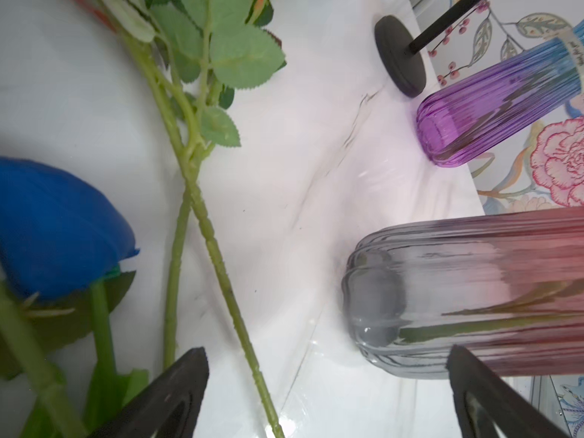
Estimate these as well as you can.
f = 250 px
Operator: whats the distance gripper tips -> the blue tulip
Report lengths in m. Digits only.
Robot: 0.095
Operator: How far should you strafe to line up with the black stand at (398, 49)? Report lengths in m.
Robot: 0.096 right
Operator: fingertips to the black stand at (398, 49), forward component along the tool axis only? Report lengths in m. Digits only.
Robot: 0.345
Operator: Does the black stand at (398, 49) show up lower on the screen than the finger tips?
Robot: no
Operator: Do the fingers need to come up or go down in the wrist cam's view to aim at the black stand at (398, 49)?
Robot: up
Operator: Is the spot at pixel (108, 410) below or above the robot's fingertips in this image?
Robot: below
